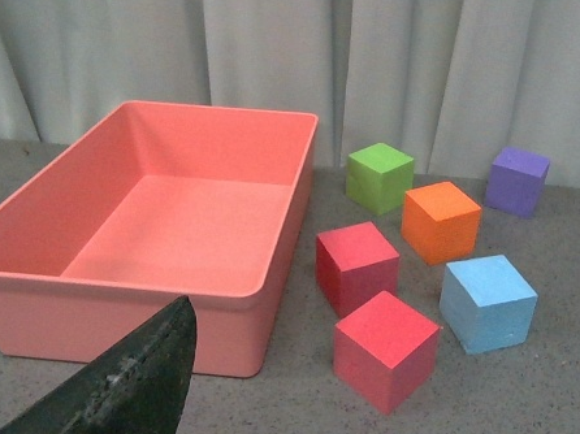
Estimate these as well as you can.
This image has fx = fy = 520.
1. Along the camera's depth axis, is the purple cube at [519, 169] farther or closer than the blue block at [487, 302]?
farther
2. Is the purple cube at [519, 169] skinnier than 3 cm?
no
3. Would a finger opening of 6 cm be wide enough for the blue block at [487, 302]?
no
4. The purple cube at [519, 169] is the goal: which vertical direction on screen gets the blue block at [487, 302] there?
up
